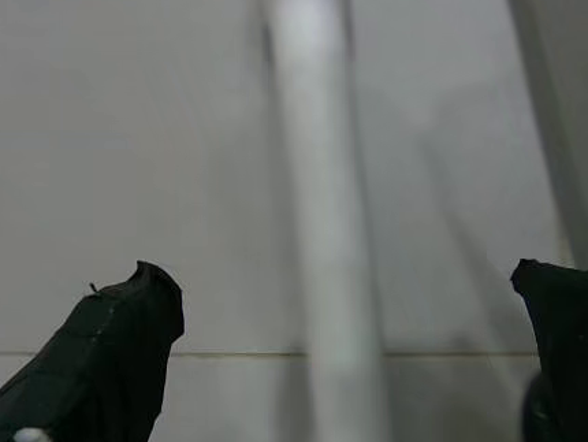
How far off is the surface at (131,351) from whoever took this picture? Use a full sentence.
The image puts the surface at (131,351) at a depth of 8.1 centimetres.

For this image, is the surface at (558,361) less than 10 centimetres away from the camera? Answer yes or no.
yes

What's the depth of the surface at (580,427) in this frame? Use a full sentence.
The scene depth at the surface at (580,427) is 7.8 centimetres.

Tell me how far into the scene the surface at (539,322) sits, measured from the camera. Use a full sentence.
From where the picture was taken, the surface at (539,322) is about 9.4 centimetres away.

